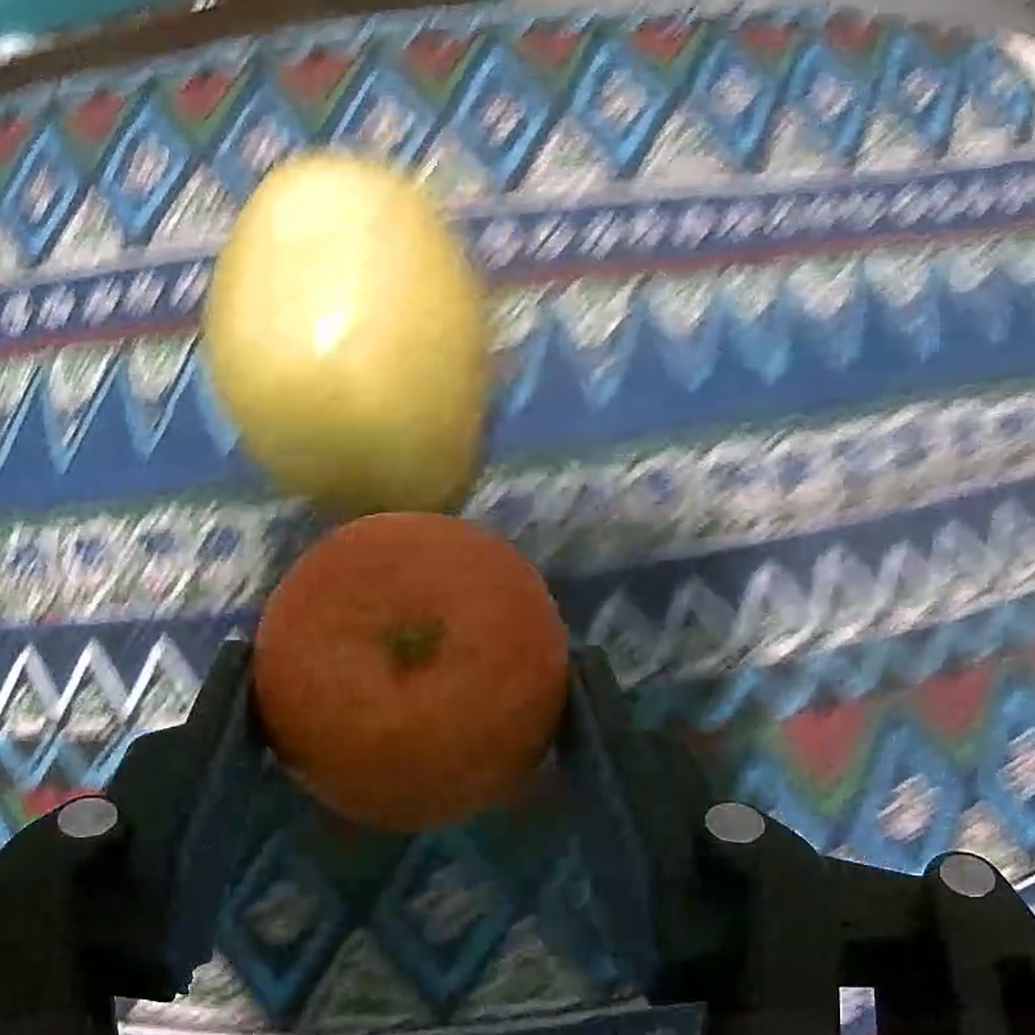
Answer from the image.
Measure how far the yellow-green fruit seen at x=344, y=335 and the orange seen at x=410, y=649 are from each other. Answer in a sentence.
The Euclidean distance from the yellow-green fruit seen at x=344, y=335 to the orange seen at x=410, y=649 measures 72 millimeters.
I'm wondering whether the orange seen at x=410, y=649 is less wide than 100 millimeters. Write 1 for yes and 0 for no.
1
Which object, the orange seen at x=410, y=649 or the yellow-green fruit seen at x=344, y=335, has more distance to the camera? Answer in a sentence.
Of the orange seen at x=410, y=649 and the yellow-green fruit seen at x=344, y=335, the camera is farther from the yellow-green fruit.
